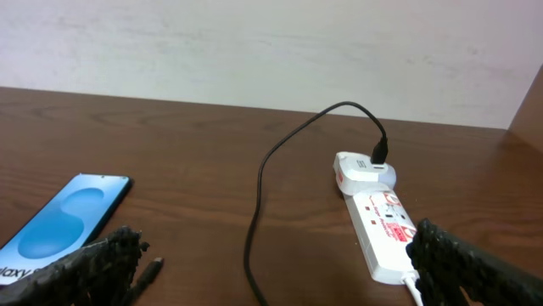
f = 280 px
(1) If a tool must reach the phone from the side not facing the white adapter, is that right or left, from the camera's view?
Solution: Left.
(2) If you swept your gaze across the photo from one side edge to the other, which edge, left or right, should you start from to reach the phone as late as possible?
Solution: Right.
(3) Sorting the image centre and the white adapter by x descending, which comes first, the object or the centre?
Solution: The object.
